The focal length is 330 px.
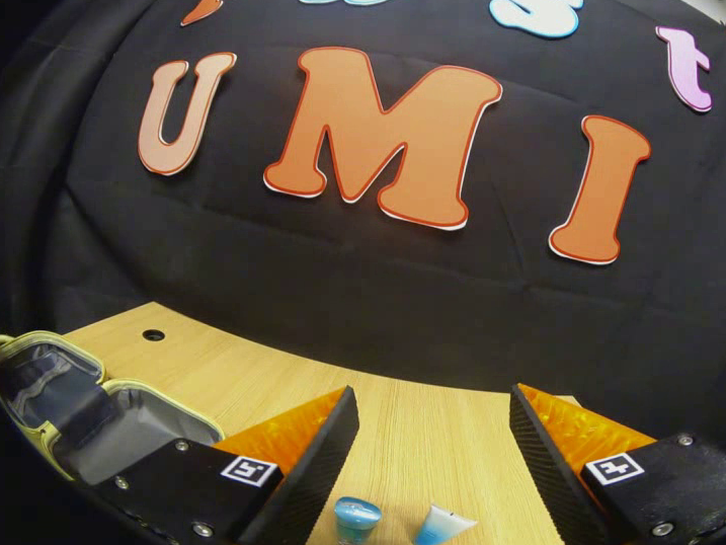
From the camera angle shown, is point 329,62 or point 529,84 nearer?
point 529,84

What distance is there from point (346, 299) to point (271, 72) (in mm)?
522

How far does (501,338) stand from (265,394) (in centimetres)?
46.9

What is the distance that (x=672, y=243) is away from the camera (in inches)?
17.32

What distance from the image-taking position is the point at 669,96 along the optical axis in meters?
0.35

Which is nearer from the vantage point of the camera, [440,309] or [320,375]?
[440,309]

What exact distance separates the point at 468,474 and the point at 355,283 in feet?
1.41

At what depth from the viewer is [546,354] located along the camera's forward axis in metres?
0.57

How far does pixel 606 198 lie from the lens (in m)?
0.45

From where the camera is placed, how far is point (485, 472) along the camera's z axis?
0.41 meters

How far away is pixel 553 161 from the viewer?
45.4cm

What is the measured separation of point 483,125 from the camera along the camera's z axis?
45.8 centimetres

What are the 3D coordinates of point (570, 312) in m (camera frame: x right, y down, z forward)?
(0.393, 0.097, 0.529)

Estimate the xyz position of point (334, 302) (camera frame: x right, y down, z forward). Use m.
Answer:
(-0.056, 0.065, 0.622)

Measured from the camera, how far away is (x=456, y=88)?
0.45m

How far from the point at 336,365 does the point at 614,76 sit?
910mm

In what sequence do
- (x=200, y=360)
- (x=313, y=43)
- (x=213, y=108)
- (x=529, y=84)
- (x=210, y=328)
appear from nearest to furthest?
(x=529, y=84) → (x=313, y=43) → (x=213, y=108) → (x=200, y=360) → (x=210, y=328)

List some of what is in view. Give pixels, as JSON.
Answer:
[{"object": "small blue jar", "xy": [358, 520]}, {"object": "suitcase", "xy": [82, 411]}, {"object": "blue-and-white tube", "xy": [441, 527]}]
